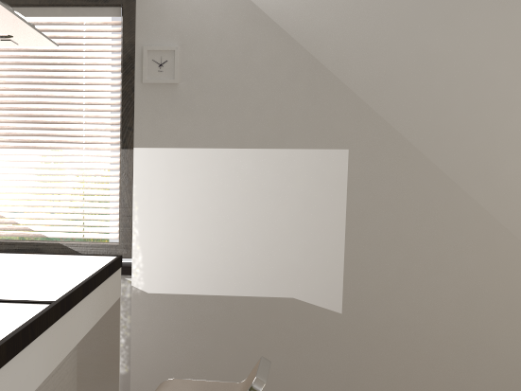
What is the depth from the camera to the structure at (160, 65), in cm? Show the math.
Edge pixels: (160, 47), (160, 83)
True size across the line of sight ≈ 18.0 cm
Size in pixels = 83 − 47 = 36 px
Focal length ≈ 840 px
Depth = focal length × true size / size in pixels = 840 × 18.0 / 36 = 420.0 cm
